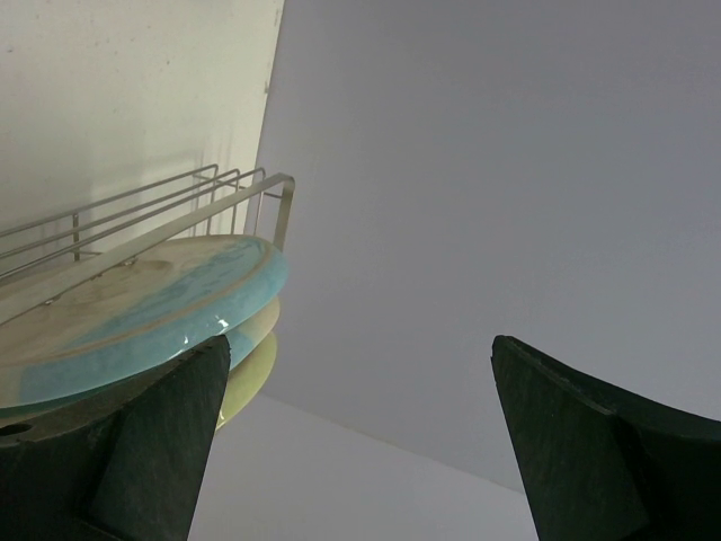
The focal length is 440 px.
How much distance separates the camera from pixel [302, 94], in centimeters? 58.7 cm
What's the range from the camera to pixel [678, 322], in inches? 22.1 in
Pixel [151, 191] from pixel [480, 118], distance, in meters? 0.384 m
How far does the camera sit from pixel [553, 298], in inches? 23.3 in
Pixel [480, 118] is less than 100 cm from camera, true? yes
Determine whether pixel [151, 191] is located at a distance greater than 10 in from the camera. yes
